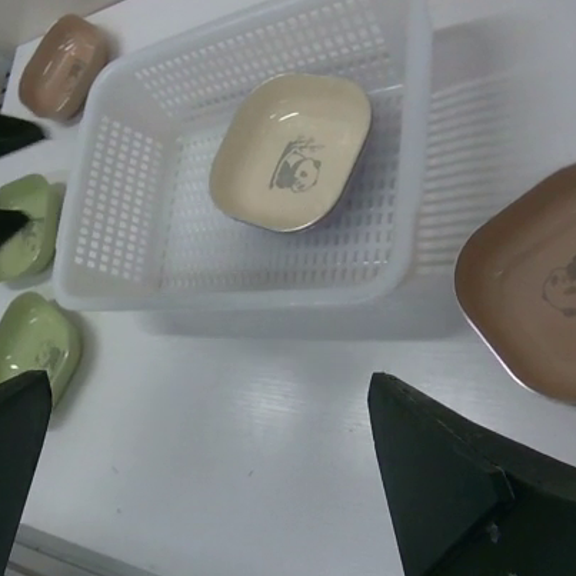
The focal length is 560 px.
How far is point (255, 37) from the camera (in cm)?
49.2
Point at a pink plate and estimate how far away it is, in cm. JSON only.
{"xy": [62, 63], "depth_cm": 80.8}
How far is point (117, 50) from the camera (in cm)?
75.0
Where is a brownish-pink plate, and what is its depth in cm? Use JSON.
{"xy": [573, 282], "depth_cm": 38.3}
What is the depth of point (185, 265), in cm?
59.0
